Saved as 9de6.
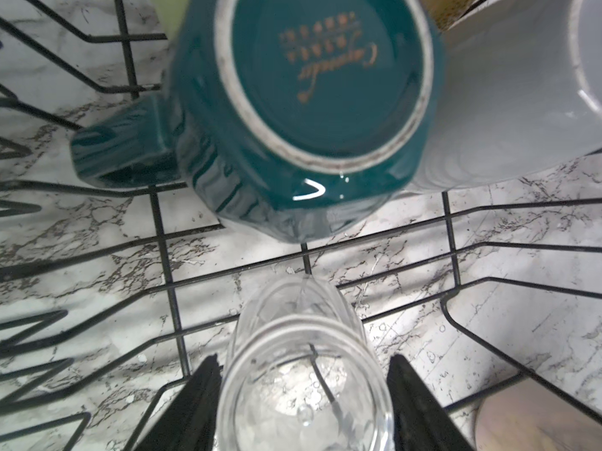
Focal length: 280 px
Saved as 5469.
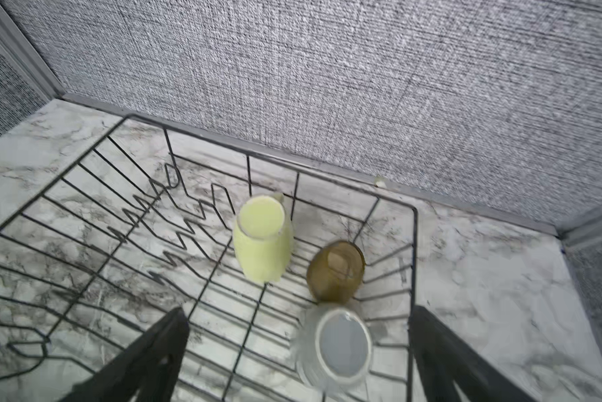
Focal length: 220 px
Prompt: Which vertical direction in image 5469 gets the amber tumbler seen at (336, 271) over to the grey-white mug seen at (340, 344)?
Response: Down

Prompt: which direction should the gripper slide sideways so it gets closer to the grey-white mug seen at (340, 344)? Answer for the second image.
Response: Right

